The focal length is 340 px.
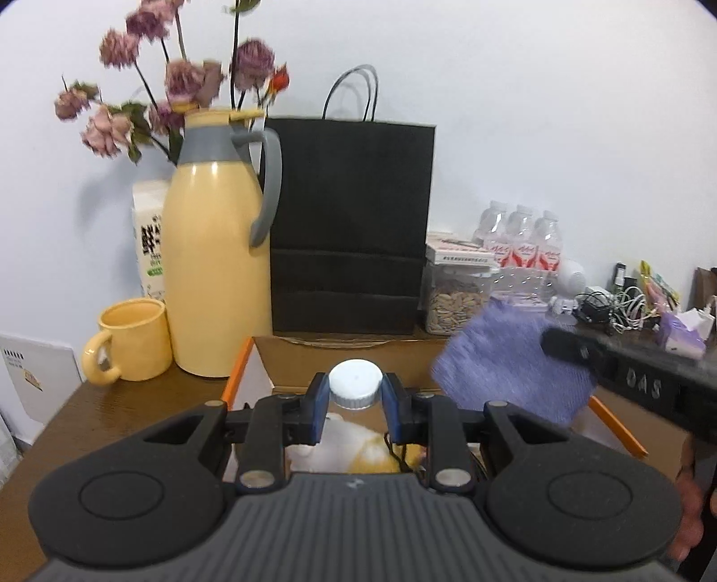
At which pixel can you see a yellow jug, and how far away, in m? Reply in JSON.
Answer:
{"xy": [211, 251], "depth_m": 0.331}

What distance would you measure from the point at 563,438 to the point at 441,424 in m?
0.035

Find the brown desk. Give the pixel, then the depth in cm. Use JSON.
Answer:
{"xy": [135, 402], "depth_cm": 30.7}

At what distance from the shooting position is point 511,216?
592 mm

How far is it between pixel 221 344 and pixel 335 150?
305mm

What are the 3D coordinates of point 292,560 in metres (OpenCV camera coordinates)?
(-0.010, 0.040, 0.039)

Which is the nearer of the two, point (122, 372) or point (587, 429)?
point (587, 429)

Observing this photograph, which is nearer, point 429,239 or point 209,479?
point 209,479

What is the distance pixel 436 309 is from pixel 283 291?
0.240m

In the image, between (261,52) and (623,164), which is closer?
(261,52)

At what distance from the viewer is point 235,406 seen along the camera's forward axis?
24.6 cm

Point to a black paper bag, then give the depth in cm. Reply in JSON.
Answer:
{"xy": [354, 224], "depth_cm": 48.0}

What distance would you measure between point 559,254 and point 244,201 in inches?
22.75

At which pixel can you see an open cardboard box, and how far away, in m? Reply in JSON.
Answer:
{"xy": [278, 358], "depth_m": 0.348}

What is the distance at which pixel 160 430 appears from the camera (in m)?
0.076

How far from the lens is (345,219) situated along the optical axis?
18.80 inches

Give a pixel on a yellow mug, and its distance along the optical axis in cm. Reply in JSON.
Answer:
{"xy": [130, 340], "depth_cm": 32.4}

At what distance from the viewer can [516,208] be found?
1.955ft

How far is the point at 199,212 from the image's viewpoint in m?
0.317

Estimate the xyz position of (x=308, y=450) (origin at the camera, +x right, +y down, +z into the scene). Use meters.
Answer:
(-0.036, 0.113, 0.231)

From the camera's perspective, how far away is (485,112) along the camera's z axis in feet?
1.728

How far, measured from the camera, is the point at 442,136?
21.34 inches
